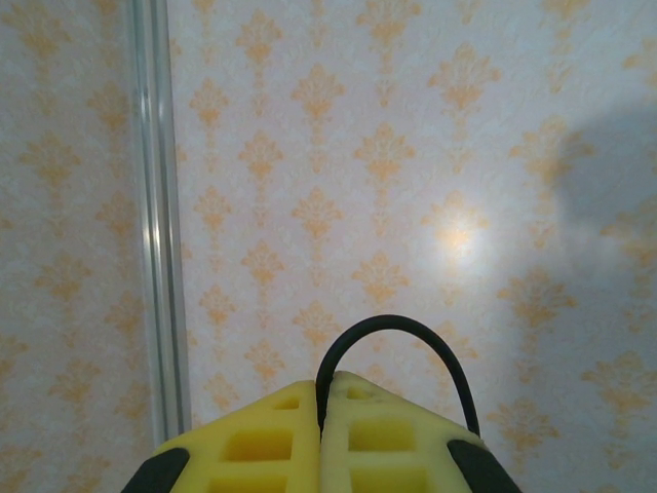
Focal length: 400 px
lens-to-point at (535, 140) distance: 0.329 meters
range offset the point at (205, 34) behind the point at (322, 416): 0.386 meters
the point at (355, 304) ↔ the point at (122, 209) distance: 0.301 meters
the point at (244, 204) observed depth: 0.474 meters
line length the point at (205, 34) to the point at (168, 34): 0.058 meters
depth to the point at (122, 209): 0.484 meters
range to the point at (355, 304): 0.428 meters
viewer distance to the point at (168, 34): 0.482 meters
